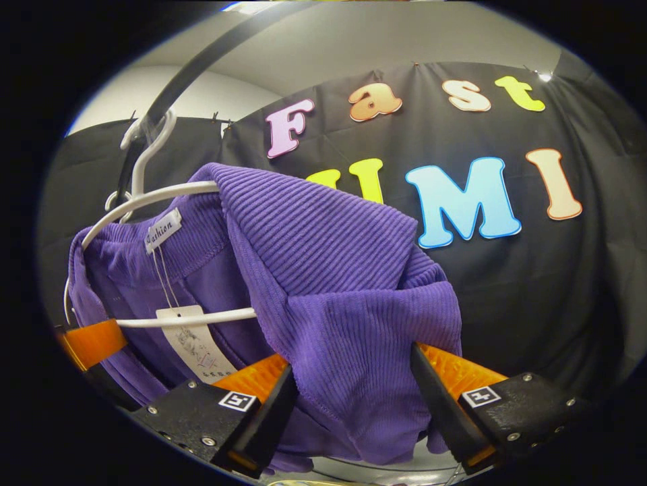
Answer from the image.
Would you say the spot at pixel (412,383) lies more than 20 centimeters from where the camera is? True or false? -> false
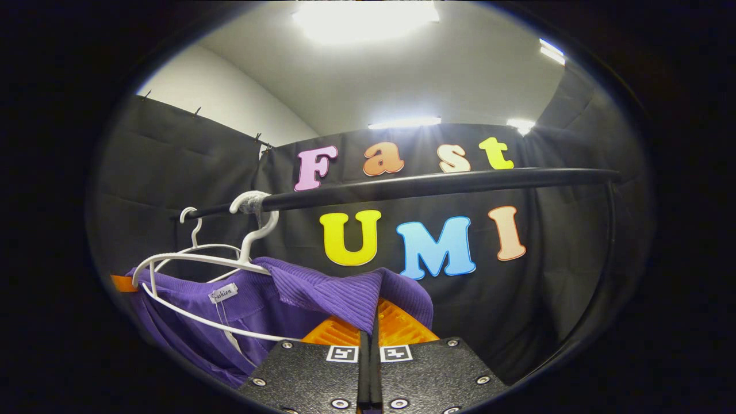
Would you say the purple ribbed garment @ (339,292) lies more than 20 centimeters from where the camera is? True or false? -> false
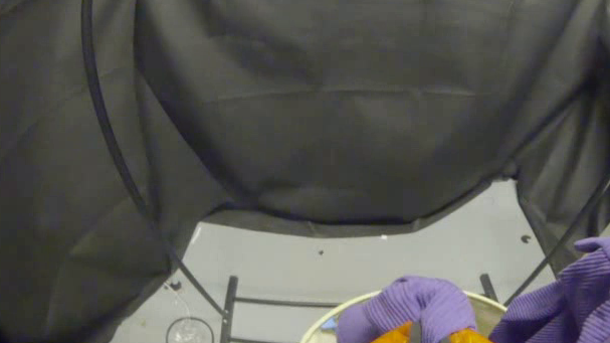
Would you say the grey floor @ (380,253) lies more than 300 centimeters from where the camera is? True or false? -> false
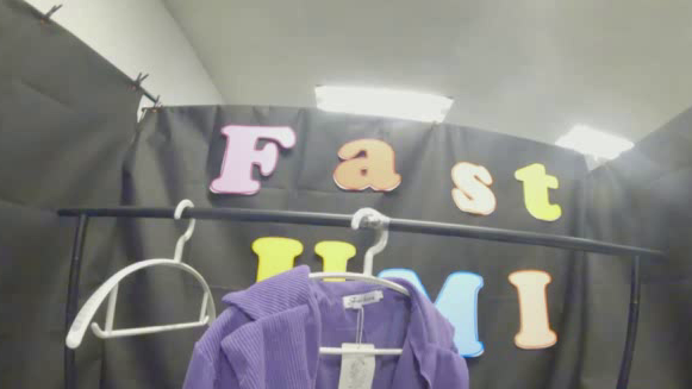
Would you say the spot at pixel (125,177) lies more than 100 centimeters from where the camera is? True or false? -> true
